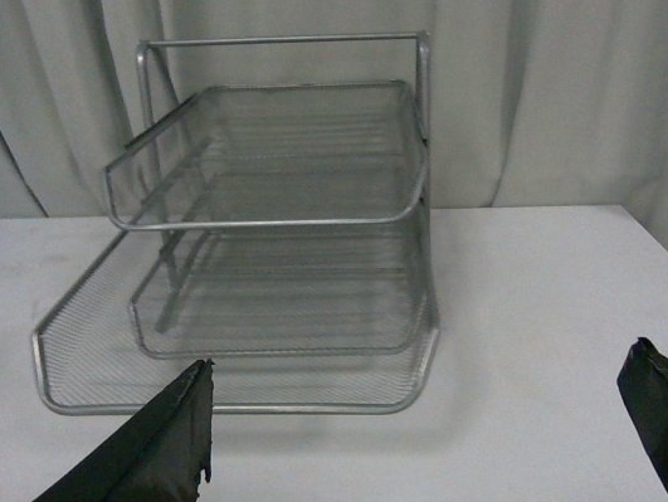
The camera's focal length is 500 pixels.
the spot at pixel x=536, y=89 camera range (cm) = 63.7
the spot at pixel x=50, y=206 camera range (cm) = 77.5
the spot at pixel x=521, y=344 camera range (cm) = 49.3
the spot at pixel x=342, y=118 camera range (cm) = 66.5
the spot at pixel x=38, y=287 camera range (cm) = 61.5
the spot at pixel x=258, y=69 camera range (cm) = 63.6
